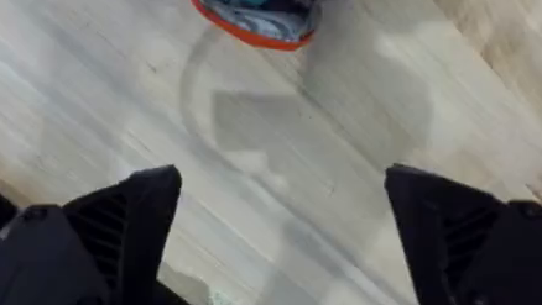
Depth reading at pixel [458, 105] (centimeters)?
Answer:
40.9cm
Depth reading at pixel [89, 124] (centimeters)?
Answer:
41.8cm
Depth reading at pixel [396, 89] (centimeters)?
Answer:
40.4cm
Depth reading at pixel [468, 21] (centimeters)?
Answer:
38.4cm
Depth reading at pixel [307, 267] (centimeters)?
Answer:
47.0cm
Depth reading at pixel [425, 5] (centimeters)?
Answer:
38.0cm
